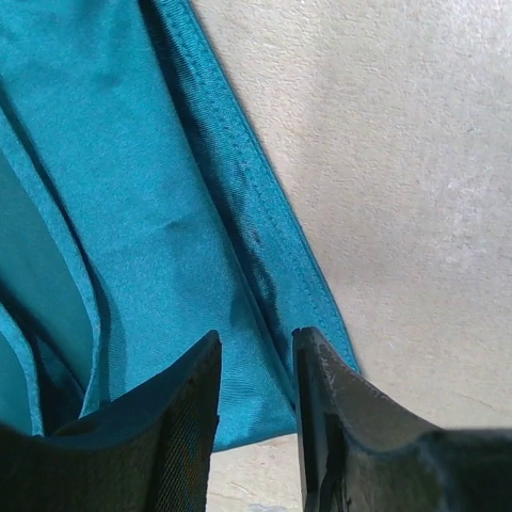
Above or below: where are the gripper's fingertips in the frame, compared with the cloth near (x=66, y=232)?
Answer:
The gripper's fingertips appear below the cloth near (x=66, y=232) in the frame.
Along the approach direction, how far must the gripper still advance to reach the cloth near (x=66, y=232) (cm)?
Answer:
That'd be 3.1 centimeters.
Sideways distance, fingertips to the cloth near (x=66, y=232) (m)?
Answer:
Around 0.068 meters left.
